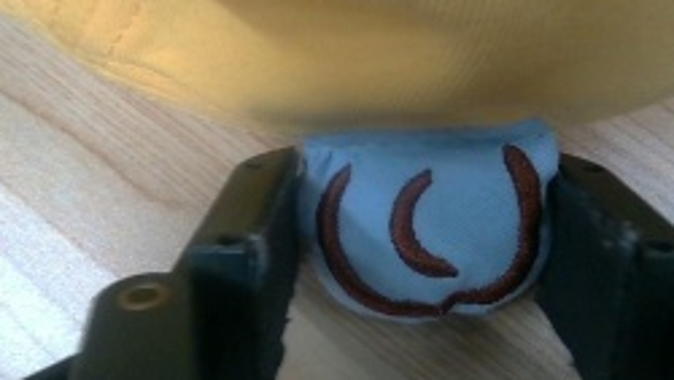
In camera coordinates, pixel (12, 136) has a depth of 11.8 centimeters.
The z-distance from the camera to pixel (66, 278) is 11.2 centimeters.
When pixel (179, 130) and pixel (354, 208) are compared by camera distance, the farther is pixel (179, 130).
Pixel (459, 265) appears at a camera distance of 8.3 centimeters.
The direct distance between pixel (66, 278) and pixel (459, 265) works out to 7.4 centimeters.
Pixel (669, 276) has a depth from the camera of 6.6 centimeters.
